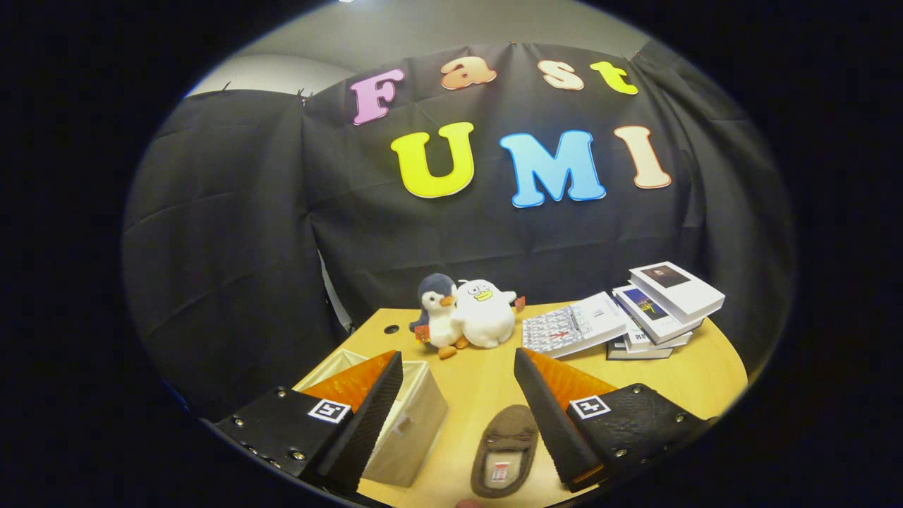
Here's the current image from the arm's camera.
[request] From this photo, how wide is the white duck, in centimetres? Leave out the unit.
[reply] 16.0
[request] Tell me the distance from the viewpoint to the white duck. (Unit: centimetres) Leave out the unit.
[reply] 55.5
